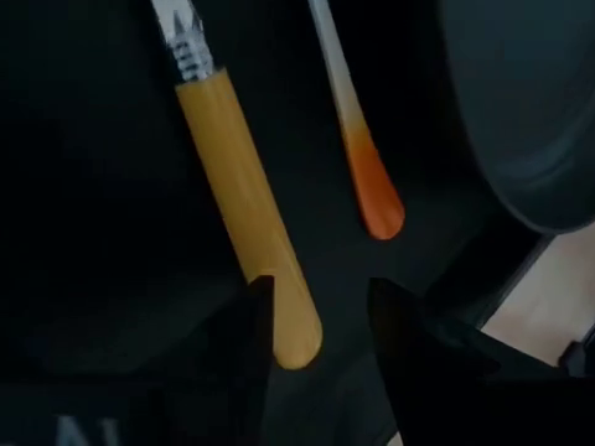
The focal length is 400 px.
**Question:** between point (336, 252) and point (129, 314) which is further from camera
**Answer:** Ranking point (336, 252) and point (129, 314) by depth, the farther comes out as point (336, 252).

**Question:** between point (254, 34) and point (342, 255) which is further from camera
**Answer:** Ranking point (254, 34) and point (342, 255) by depth, the farther comes out as point (342, 255).

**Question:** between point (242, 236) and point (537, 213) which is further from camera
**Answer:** Ranking point (242, 236) and point (537, 213) by depth, the farther comes out as point (537, 213).

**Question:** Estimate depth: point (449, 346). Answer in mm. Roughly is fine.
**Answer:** The distance from the camera to point (449, 346) is 67 mm.

